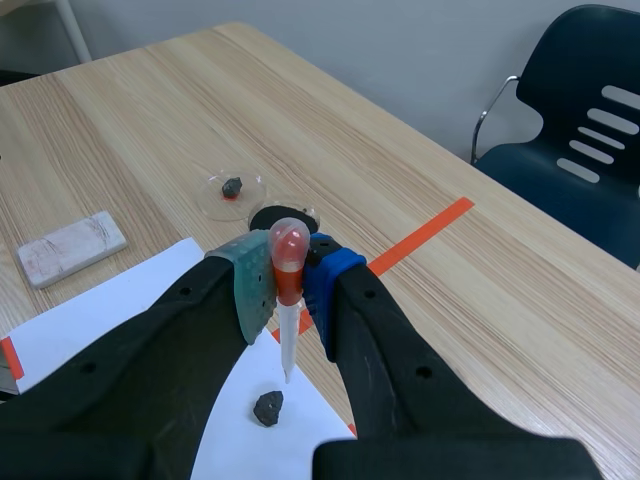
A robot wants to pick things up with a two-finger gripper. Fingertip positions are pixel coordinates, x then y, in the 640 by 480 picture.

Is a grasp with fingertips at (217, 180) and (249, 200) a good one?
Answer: Yes

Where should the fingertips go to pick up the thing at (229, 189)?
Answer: [[220, 185], [245, 195]]

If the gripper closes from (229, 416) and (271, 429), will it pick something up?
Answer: No

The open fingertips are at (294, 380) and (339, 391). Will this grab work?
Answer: No

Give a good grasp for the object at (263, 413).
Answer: [[246, 401], [291, 415]]

